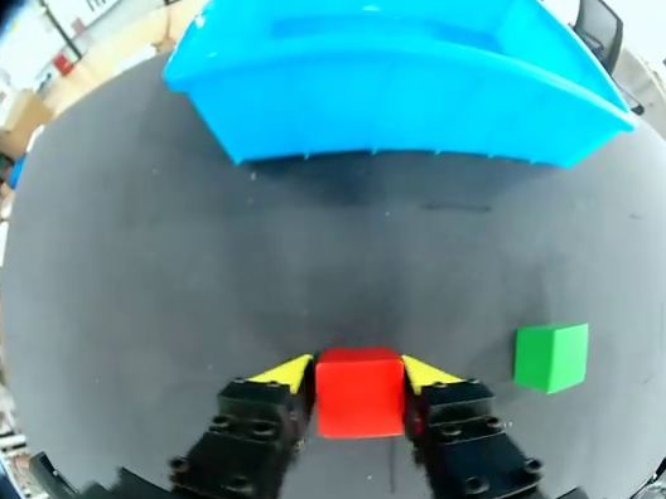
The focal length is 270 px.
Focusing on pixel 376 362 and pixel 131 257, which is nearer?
pixel 376 362

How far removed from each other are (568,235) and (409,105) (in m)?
0.13

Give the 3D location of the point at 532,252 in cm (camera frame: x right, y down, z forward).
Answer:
(11.0, 0.1, 11.7)

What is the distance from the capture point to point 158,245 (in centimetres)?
12.0

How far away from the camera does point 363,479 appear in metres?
0.09

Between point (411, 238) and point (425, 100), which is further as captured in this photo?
point (411, 238)

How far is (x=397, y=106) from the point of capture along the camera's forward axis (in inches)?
3.71

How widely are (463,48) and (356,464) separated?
6.87 inches

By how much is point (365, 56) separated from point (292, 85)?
28 millimetres

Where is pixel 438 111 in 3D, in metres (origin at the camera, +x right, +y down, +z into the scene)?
(0.043, -0.059, 0.096)

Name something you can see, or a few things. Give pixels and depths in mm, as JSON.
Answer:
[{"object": "red cube", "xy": [357, 393], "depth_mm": 80}]

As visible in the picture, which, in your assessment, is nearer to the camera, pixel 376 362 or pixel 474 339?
pixel 376 362

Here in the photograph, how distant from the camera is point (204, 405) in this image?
0.10 m

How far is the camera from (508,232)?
119 millimetres

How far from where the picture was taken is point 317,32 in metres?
0.15

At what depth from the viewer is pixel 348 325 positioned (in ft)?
0.36

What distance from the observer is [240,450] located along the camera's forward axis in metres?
0.05

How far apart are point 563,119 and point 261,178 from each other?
0.16m
